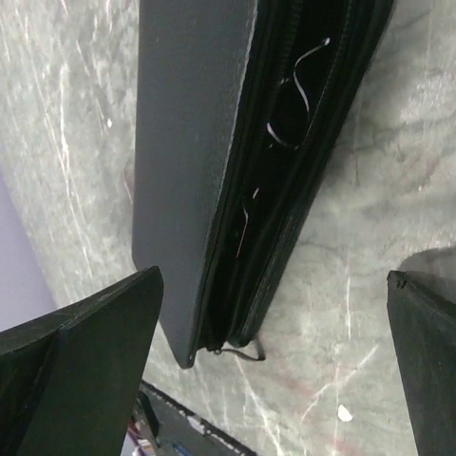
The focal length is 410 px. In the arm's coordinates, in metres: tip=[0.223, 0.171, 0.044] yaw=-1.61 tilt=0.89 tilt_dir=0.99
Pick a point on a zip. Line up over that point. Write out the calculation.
Zip: at (245, 327)
Where the gripper would land: (334, 246)
Offset right in the picture ≈ -0.051 m
Offset up in the picture ≈ -0.067 m
Picture right, in the arm's axes = (cos(yaw), sin(yaw)) = (cos(-1.61), sin(-1.61)) = (-0.039, -0.999)
Picture up, in the arm's axes = (-sin(yaw), cos(yaw)) = (0.999, -0.039)
Move = offset right * picture right + offset up * picture up = -0.051 * (-0.039, -0.999) + (-0.067) * (0.999, -0.039) = (-0.065, 0.054) m
Goal = tip + move = (0.223, 0.171) + (-0.065, 0.054) = (0.158, 0.225) m
Length of the move = sqrt((-0.065)^2 + 0.054^2) = 0.085 m
Lined up to begin with (within 0.02 m)? 0.085 >= 0.02, so no
